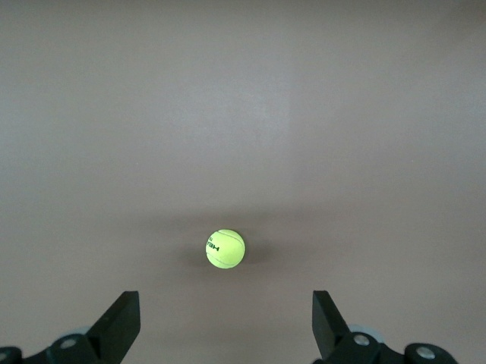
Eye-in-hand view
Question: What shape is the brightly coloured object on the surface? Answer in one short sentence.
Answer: It is round.

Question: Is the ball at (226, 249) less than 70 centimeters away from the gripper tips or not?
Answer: Yes

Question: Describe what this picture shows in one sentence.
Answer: A bright yellow-green tennis ball sits on a plain grey surface, with two black gripper fingers reaching in from the bottom corners.

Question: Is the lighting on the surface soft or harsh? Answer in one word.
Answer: Soft

